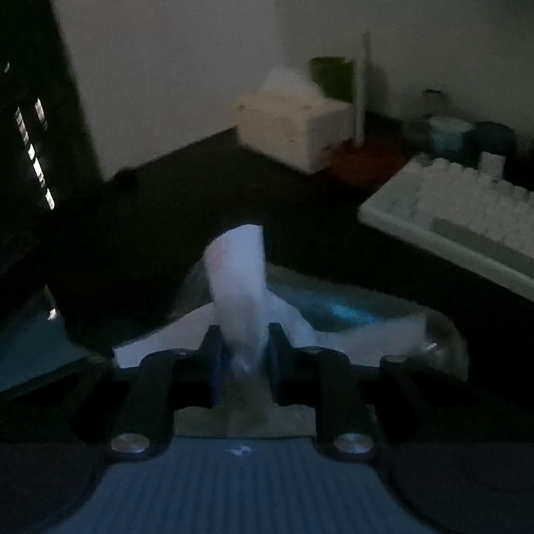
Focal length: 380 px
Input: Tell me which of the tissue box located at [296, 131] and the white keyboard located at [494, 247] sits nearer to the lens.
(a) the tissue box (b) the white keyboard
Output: b
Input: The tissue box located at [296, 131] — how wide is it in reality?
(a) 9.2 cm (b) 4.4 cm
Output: a
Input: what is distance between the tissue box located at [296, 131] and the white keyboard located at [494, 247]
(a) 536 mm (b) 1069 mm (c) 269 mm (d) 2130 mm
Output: c
